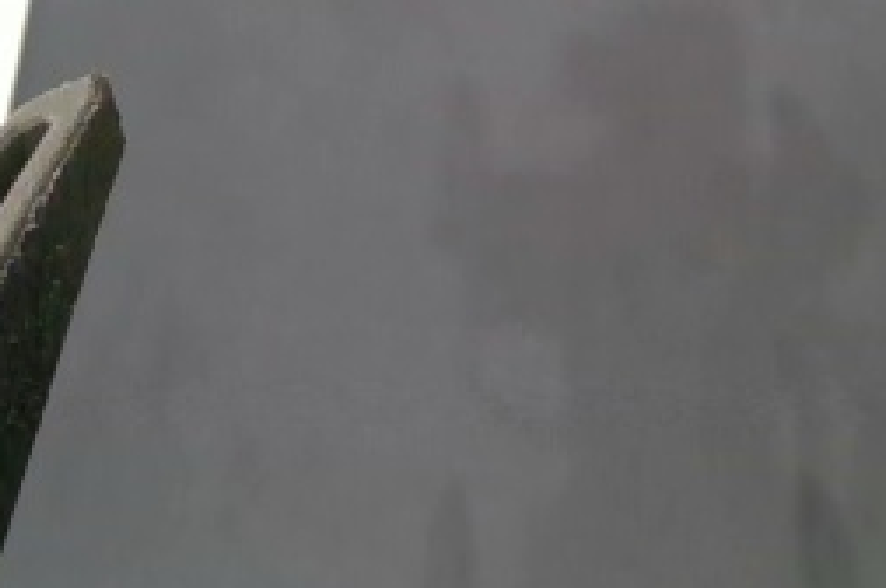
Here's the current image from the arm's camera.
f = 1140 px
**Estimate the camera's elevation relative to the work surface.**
355mm

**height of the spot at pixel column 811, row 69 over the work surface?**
0mm

